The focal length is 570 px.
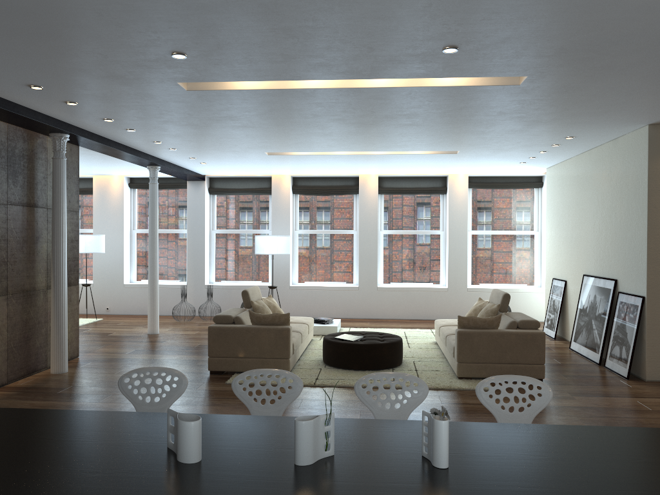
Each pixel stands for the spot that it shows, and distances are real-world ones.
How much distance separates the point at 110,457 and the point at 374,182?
10.00 m

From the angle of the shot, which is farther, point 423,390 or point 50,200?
point 50,200

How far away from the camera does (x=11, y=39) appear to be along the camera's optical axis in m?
3.95

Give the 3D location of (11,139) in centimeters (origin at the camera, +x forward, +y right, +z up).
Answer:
(640, -356, 121)

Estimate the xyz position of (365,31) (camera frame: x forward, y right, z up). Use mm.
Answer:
(3760, 231, 1423)

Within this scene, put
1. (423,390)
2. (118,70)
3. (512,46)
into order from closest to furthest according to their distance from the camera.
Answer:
(423,390) → (512,46) → (118,70)

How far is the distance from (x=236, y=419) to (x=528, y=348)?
15.3 feet

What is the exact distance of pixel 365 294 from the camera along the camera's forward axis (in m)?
11.9

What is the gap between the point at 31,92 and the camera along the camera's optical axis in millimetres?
5365

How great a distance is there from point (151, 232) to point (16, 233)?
133 inches

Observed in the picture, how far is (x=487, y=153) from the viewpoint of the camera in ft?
29.0

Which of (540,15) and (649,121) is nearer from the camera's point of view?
(540,15)

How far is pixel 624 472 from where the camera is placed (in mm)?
2190

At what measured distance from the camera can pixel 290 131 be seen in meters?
7.22

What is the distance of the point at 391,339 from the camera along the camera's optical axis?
7341mm

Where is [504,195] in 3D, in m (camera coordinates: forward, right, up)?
(12.05, 3.67, 1.09)

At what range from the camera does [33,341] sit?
6836mm

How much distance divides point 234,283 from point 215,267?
547 millimetres

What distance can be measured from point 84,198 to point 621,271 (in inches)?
426

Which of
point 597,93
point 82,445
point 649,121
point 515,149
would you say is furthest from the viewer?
point 515,149

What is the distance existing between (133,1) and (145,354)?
5776 millimetres

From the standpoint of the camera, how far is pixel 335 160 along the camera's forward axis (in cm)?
971

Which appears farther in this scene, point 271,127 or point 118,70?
point 271,127
